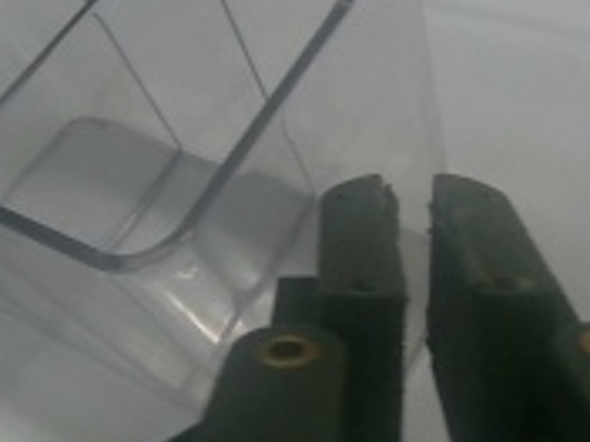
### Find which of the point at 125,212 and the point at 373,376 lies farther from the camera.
the point at 125,212

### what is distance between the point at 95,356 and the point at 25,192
6.3 cm

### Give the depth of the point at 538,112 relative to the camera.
18.0 cm

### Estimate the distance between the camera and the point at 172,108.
21.3 cm

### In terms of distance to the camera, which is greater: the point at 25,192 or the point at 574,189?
the point at 25,192

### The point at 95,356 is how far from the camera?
17.2 cm

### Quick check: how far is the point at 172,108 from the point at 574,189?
11.3 cm

